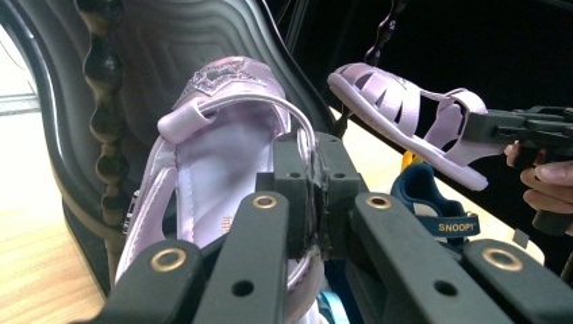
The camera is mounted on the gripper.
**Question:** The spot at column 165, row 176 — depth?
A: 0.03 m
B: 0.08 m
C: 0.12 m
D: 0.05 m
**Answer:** C

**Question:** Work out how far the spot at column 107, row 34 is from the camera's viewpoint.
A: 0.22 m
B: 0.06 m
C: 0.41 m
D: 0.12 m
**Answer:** D

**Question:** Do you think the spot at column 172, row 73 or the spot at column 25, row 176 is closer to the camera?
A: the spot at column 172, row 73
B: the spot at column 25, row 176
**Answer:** A

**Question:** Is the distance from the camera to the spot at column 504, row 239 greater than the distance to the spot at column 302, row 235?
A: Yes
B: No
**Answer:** A

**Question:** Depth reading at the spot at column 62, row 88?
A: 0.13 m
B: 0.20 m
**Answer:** B

